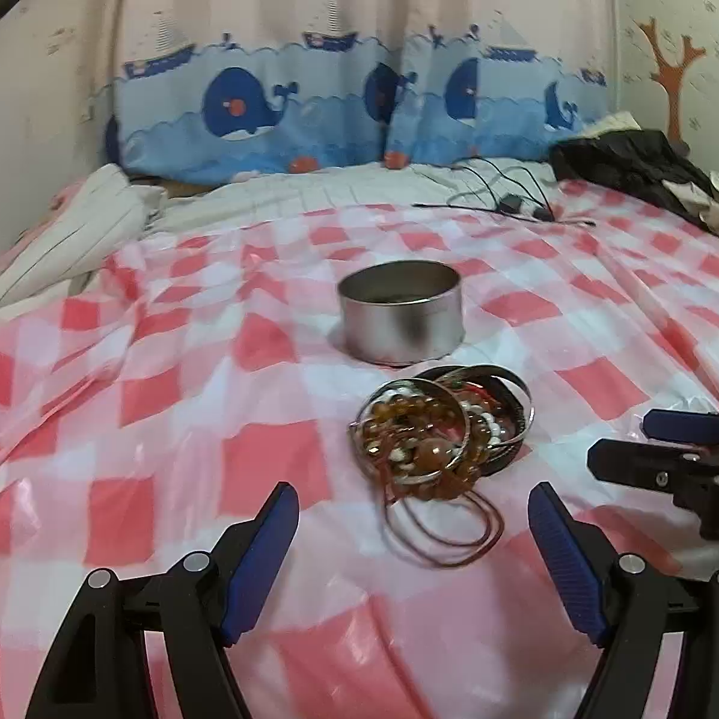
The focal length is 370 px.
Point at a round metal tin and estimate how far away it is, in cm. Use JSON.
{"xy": [402, 319], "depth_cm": 25.0}
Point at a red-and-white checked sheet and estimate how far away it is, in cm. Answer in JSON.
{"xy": [174, 433], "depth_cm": 18.1}
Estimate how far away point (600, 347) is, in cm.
26.9
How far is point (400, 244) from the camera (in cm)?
46.1
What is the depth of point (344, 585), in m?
0.123
